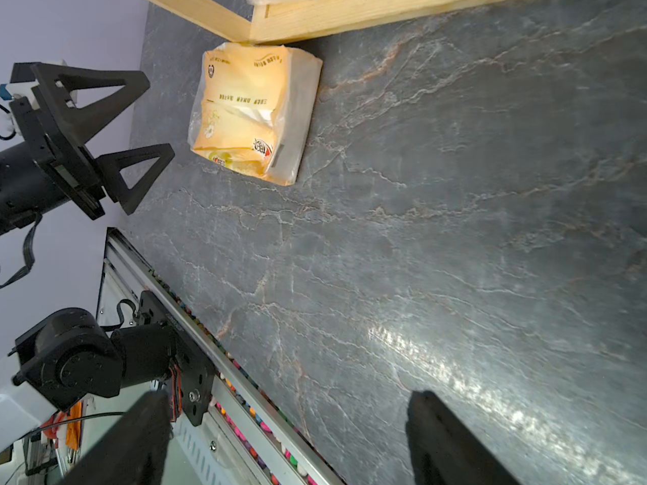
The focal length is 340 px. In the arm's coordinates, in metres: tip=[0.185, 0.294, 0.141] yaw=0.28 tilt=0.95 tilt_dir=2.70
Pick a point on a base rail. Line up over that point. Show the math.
Base rail: at (266, 411)
Going straight down, the gripper lands at: (460, 341)
Error right in the image: about -0.164 m
Error up in the image: about -0.081 m
Image right, in the arm's axes = (cos(yaw), sin(yaw)) = (cos(0.28), sin(0.28)) = (0.961, 0.276)
Image up, in the arm's axes = (-sin(yaw), cos(yaw)) = (-0.276, 0.961)
Move = error right * image right + error up * image up = -0.164 * (0.961, 0.276) + (-0.081) * (-0.276, 0.961) = (-0.135, -0.123) m
New position = tip + move = (0.185, 0.294) + (-0.135, -0.123) = (0.050, 0.171) m
Length of the move = sqrt((-0.135)^2 + (-0.123)^2) = 0.183 m
Lined up already (within 0.02 m)? 0.183 >= 0.02, so no
